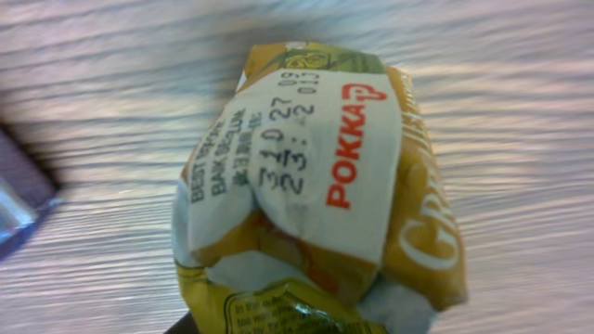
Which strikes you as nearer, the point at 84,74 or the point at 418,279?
the point at 418,279

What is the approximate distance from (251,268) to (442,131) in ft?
0.423

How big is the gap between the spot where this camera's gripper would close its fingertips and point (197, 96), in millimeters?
88

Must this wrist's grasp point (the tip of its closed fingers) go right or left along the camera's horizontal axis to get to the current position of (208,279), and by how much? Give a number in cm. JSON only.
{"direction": "left", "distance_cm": 1.7}

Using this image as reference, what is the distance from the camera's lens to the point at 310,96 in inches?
2.67

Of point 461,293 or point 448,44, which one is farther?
point 448,44

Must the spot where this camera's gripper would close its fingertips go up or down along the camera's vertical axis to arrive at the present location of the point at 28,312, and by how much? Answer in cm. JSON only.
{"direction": "down", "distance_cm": 5.1}

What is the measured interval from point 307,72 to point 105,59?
0.325 feet

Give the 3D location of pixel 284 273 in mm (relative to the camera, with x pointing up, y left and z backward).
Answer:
(-20, 2, -55)

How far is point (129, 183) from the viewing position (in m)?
0.148

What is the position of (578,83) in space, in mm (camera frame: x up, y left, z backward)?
(40, -137, -144)

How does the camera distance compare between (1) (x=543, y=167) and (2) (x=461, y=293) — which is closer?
(2) (x=461, y=293)

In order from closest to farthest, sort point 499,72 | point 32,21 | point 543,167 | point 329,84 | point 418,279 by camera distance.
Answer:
point 418,279, point 329,84, point 32,21, point 499,72, point 543,167

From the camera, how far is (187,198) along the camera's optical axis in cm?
6.3

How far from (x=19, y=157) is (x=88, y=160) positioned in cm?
2.6

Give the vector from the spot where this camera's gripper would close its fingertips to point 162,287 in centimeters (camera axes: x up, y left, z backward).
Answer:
(-3.7, 7.7, -8.0)

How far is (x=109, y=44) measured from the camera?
0.124m

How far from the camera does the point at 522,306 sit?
0.670 feet

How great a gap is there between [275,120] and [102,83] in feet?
0.348

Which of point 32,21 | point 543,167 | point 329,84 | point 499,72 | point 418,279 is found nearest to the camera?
point 418,279

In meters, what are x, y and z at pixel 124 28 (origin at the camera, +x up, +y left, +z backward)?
(0.056, 0.069, -0.122)

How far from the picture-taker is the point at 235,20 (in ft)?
0.406

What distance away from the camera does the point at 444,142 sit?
151 mm

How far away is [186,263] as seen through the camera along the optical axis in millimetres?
61

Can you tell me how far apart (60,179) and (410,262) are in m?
0.163

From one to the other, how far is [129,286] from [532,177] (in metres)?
0.235

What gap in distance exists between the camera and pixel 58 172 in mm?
143
